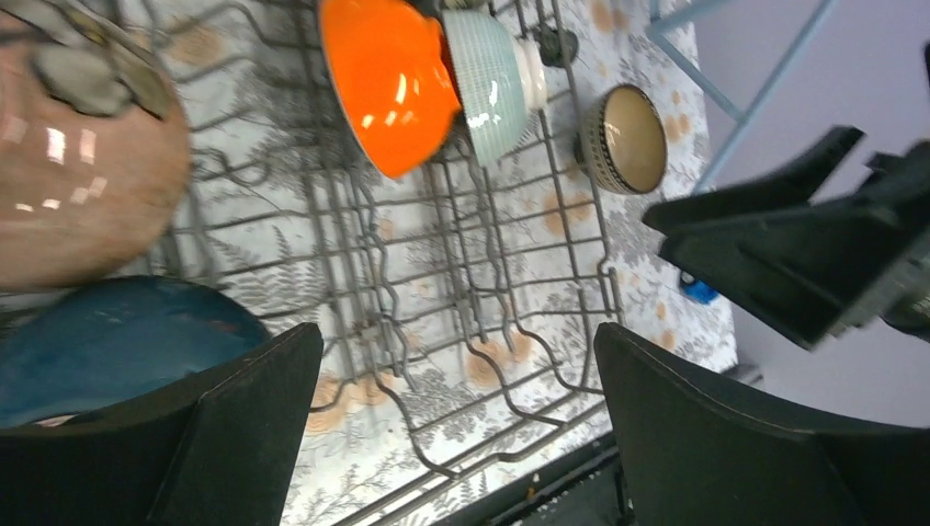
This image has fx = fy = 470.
tool tip to the dark blue bowl at pixel x=134, y=333, distance please I'd put it at 12.8 cm.
sideways offset the orange bowl at pixel x=382, y=41 vs gripper Looks like 4.5 cm to the left.
How far in front of the tool tip does the orange bowl at pixel x=382, y=41 sit along the approach axis, ignoring sideways offset? It's 18.0 cm.
